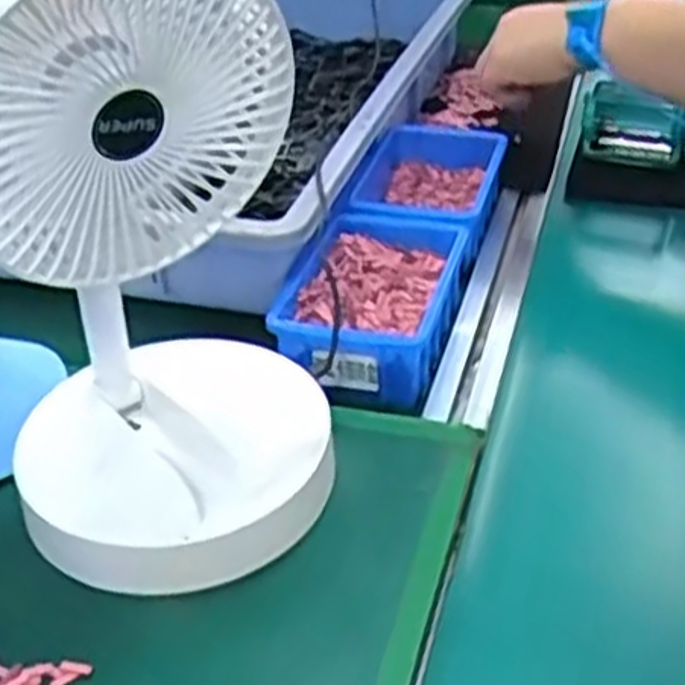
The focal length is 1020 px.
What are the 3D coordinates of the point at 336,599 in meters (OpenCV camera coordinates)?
(-0.003, 0.117, 0.478)

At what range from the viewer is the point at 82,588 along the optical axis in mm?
477

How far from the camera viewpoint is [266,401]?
54.5cm

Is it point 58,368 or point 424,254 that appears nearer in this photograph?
point 58,368

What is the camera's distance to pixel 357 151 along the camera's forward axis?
2.358ft

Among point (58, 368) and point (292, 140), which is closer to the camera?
point (58, 368)

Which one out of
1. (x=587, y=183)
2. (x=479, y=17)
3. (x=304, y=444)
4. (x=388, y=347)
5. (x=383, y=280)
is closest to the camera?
(x=304, y=444)

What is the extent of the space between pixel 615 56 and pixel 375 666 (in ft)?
1.484

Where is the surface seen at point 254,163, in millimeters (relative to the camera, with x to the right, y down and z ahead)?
(-41, -83, 467)

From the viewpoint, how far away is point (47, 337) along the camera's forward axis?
2.100 feet

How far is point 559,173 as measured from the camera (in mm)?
807

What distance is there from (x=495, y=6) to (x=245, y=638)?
1.003m

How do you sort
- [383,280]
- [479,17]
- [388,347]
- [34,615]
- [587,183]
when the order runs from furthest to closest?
[479,17], [587,183], [383,280], [388,347], [34,615]

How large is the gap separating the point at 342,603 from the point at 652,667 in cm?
47.8

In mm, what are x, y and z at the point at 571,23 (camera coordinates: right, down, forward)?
(160, -223, 705)

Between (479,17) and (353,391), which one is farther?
(479,17)

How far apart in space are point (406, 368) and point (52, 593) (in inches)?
8.93

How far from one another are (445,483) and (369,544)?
5.2 cm

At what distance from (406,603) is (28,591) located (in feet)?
0.572

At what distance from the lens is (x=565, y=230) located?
77.4cm

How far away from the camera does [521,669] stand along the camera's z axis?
879mm

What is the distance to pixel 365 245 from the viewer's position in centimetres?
68.4

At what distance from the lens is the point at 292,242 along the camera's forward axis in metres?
0.630
